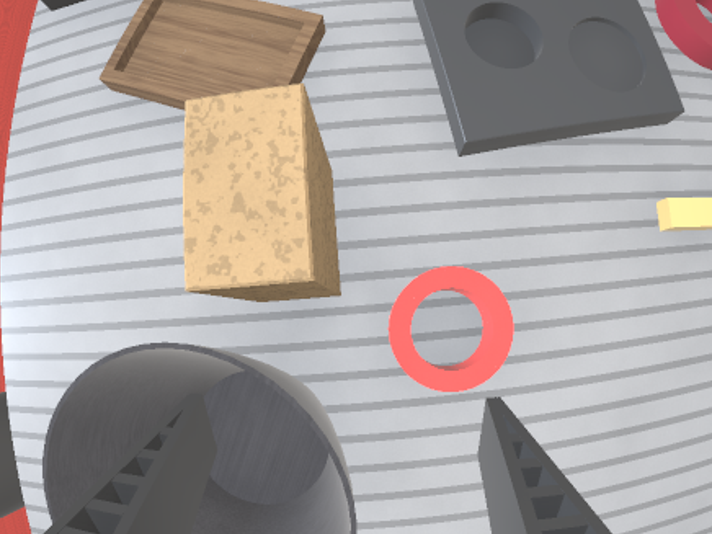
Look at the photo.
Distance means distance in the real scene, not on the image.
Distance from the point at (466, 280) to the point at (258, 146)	10 centimeters
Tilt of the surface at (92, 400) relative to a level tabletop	83°
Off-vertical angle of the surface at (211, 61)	90°
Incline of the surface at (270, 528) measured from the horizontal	79°
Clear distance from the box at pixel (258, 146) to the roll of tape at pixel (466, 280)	2 centimeters
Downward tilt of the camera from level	83°
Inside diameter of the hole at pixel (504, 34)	4 centimeters
